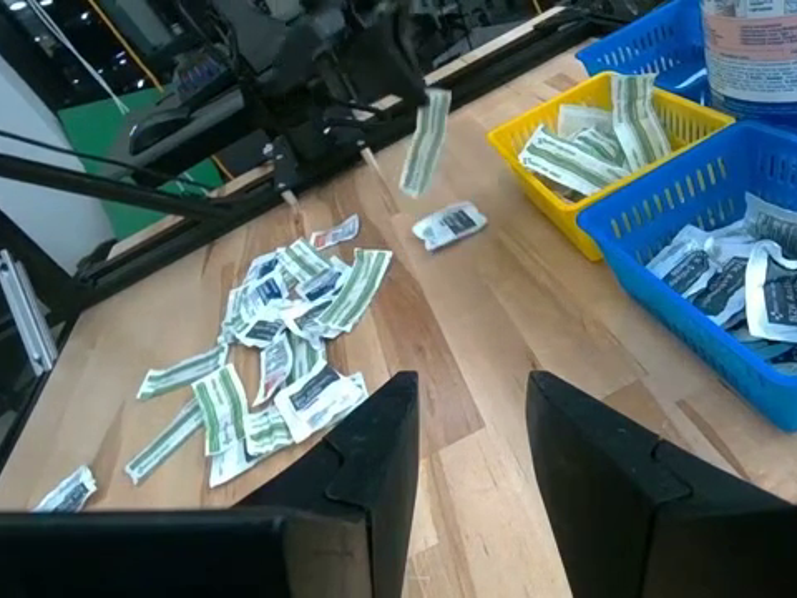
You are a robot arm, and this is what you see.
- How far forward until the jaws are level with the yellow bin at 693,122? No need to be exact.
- 26cm
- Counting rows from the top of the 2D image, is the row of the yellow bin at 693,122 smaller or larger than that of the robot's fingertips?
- smaller
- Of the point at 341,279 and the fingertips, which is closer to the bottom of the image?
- the fingertips
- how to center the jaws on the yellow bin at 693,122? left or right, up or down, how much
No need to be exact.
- 16cm right and 4cm up
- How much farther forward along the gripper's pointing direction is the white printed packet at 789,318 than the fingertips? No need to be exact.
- 11cm
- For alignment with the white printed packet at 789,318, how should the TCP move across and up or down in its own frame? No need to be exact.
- 14cm right and 3cm down
